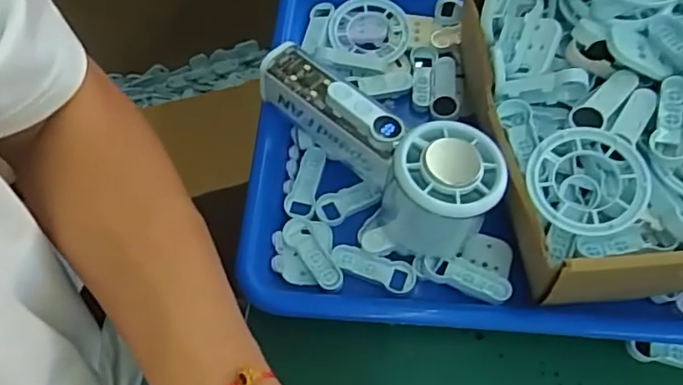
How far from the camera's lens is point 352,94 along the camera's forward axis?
320 millimetres

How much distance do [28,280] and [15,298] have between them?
15 millimetres

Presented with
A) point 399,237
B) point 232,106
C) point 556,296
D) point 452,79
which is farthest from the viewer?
point 232,106

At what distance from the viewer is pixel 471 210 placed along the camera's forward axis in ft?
0.93

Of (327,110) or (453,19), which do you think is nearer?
(327,110)

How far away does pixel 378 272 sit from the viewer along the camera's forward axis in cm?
34.2

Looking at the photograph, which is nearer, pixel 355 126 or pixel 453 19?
pixel 355 126

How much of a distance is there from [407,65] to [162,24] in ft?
1.79

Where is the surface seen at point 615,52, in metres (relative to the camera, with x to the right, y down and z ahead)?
(0.146, -0.075, 0.310)

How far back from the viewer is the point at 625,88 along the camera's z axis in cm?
30.9

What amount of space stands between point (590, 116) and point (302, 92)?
6.14 inches

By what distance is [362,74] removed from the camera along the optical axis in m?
0.39

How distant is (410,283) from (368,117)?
100 millimetres

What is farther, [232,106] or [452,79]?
[232,106]

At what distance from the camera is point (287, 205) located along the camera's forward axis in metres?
0.36

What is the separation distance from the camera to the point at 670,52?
0.31 metres

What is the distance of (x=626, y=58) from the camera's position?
1.015 feet

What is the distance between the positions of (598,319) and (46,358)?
0.27 metres

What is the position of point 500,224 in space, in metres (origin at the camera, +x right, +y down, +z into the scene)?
(0.093, 0.018, 0.339)

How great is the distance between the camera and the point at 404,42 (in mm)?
407

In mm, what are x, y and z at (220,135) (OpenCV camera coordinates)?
(-139, -65, 666)

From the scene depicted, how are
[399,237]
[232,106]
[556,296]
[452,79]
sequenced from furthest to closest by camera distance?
[232,106] > [452,79] > [399,237] > [556,296]

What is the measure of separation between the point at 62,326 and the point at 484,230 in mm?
232
